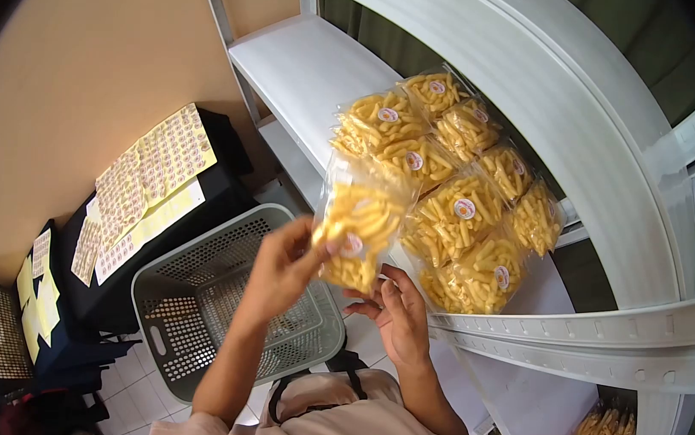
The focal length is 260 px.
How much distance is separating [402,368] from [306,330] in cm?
66.7

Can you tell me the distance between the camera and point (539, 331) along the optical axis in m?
0.166

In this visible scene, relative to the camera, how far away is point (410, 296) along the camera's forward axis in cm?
31.4

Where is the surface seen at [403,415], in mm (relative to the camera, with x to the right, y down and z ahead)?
(78, 269, 280)

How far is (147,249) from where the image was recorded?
58.2 centimetres

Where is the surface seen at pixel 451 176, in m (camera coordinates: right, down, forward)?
(0.151, -0.061, 0.358)

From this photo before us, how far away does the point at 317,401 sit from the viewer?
412 millimetres

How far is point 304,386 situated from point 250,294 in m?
0.355

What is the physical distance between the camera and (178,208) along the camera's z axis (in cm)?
61.5

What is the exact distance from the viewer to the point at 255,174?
1335mm

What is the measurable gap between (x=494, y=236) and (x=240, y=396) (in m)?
0.424

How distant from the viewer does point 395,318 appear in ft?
0.921

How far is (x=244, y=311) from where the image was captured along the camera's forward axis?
250 millimetres

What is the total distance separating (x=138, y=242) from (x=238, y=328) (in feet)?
1.939

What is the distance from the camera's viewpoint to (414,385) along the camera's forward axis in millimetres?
295

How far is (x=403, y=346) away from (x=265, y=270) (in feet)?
0.593

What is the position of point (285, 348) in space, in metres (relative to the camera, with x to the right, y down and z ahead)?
(-0.221, 0.460, 0.831)
